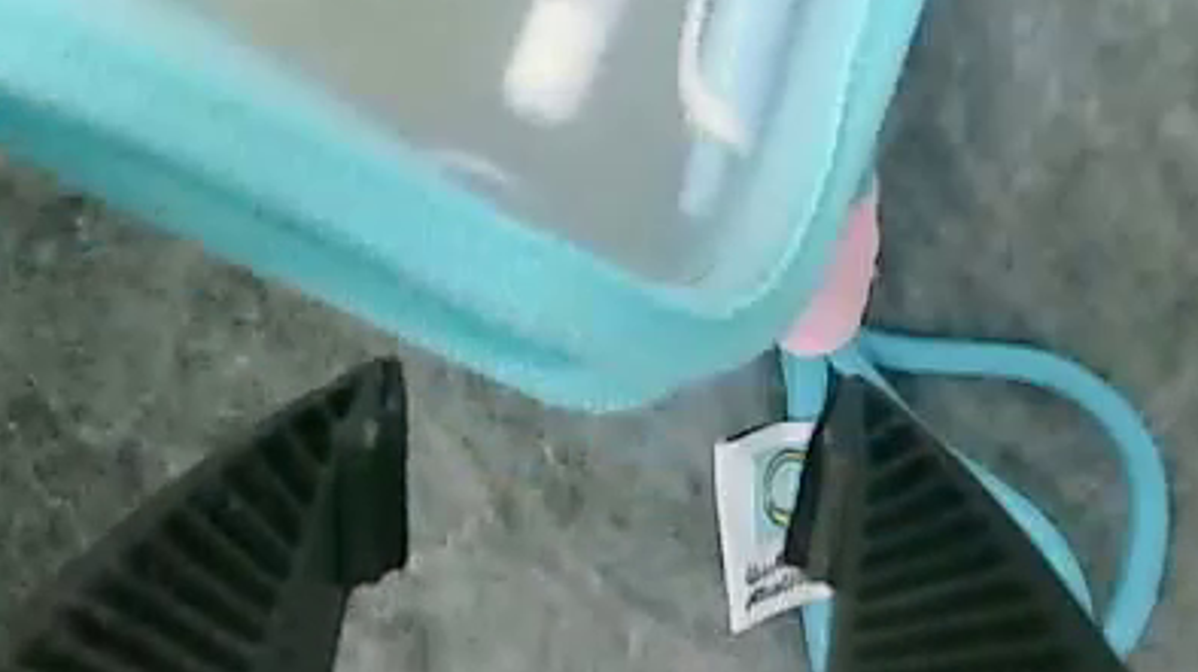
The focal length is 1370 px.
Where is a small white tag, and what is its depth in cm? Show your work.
Location: (755, 466)
Opposite edges: (759, 429), (779, 613)
Size in pixels = √((779 - 759)² + (613 - 429)²) = 185 px
True size ≈ 3.3 cm
Depth = focal length · true size / size in pixels = 1370 · 3.3 / 185 = 24.4 cm
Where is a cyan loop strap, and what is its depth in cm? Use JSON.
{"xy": [1135, 588], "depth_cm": 23.3}
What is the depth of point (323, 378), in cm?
23.5
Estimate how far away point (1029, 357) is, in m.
0.23
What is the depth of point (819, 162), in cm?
18.6
